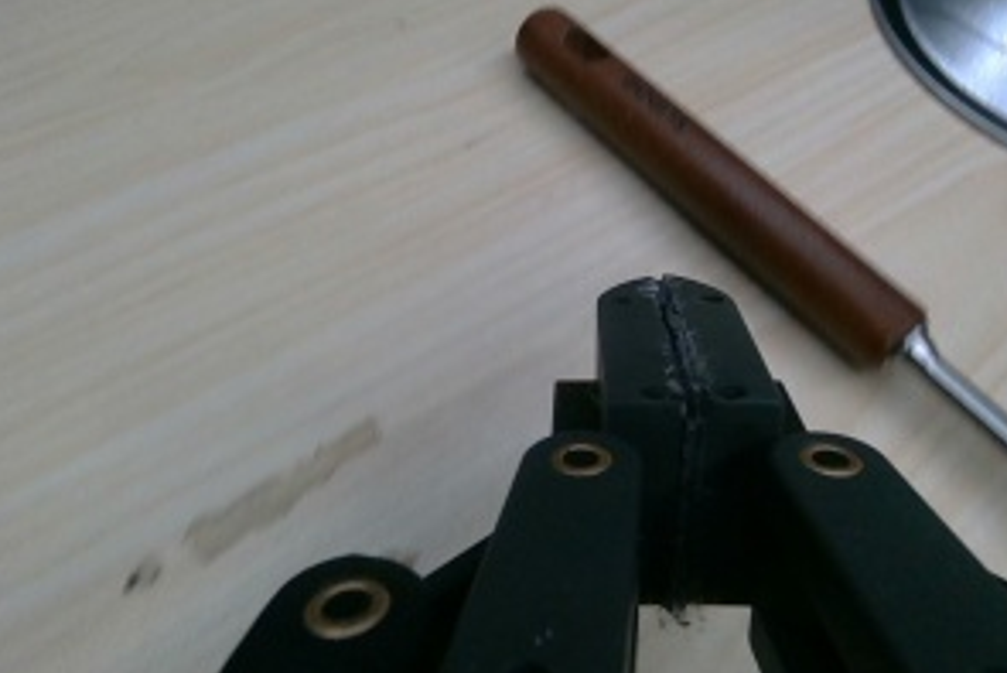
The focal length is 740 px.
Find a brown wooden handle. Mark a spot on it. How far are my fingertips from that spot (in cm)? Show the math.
Where the fingertips would meet: pixel (657, 343), depth ≈ 11.4 cm
Brown wooden handle: pixel (820, 281), depth ≈ 15.9 cm
Ahead = object depth - fingertip depth = 15.9 - 11.4 = 4.5 cm
Right of the fingertips ≈ 3.9 cm
Down from the fingertips ≈ -1.0 cm
Distance = √(ahead² + right² + down²) = √(4.5² + 3.9² + (-1.0)²) = 6.0 cm
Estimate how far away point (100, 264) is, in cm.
16.8
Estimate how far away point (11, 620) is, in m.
0.128
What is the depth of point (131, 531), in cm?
13.7
